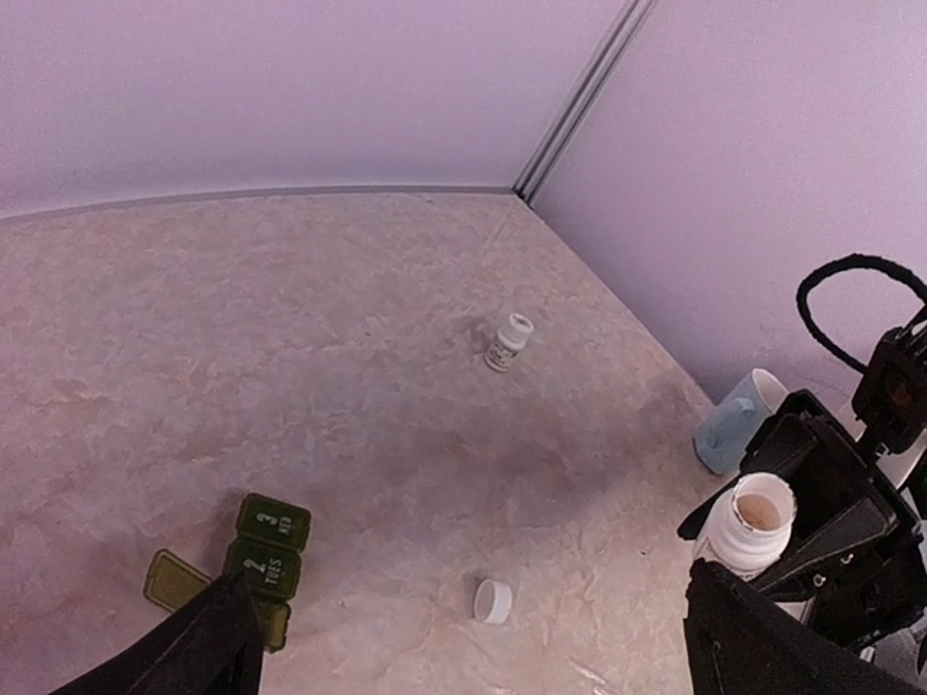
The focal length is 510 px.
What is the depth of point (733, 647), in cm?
7.4
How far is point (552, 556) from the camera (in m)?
0.363
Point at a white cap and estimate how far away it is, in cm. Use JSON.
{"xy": [494, 594], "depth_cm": 31.1}
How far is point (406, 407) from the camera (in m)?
0.403
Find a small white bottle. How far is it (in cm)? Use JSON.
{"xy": [513, 333], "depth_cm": 46.0}
